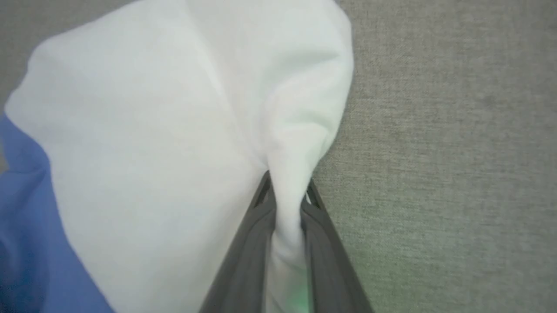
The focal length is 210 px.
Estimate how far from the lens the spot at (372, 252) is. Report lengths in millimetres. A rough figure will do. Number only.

97

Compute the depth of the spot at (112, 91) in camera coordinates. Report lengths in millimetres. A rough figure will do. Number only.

125

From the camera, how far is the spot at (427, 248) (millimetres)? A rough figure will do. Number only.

93

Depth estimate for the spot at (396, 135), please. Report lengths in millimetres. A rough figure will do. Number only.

100

